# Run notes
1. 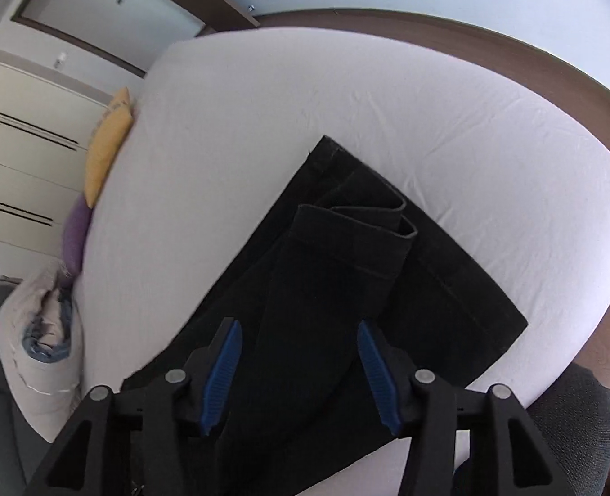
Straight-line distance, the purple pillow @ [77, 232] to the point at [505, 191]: 132 centimetres.
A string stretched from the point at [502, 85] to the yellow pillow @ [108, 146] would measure 113 centimetres.
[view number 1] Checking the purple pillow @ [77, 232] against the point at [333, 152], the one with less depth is the point at [333, 152].
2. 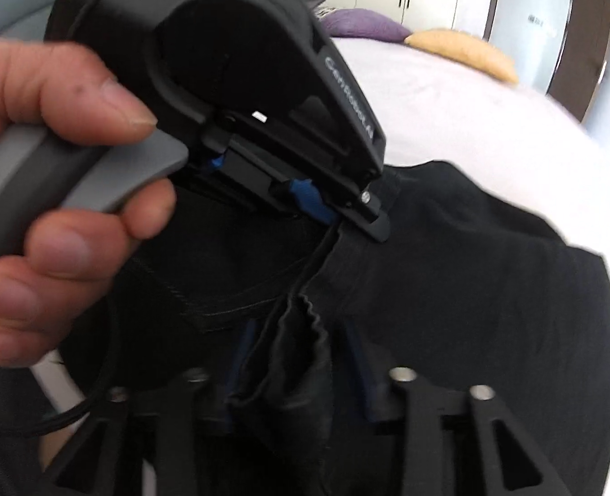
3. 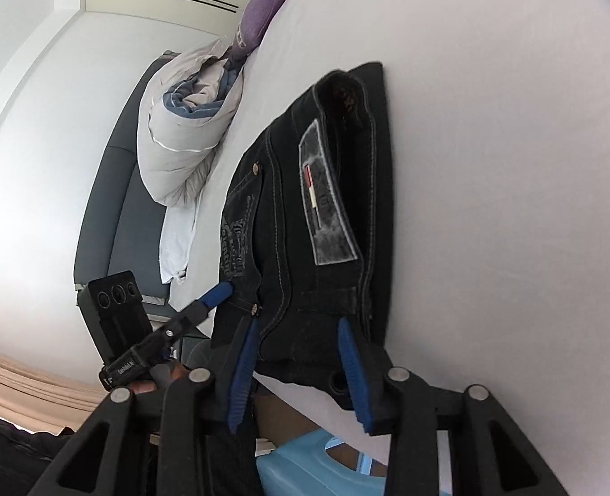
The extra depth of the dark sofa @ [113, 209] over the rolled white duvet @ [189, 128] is 62 centimetres.
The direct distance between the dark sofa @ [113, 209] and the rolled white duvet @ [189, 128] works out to 102 centimetres.
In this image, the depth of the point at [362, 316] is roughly 13 centimetres.
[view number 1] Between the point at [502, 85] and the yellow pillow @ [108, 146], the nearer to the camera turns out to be the point at [502, 85].
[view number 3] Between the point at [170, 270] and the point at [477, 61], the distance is 130 centimetres.
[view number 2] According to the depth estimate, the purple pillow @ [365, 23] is 71 centimetres from the camera.
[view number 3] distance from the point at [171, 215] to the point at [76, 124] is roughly 133 centimetres
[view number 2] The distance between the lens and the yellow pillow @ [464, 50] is 66 centimetres.
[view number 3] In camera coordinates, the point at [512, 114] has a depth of 8 centimetres.
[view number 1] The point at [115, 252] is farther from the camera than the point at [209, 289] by 27 centimetres.
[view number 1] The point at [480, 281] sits 13 centimetres from the camera.
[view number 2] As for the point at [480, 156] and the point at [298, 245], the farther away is the point at [480, 156].
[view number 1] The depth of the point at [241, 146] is 30 centimetres.
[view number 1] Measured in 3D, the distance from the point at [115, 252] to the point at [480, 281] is 69 centimetres.
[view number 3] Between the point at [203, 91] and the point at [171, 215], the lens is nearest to the point at [203, 91].
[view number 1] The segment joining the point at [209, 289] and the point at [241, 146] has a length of 16 centimetres.
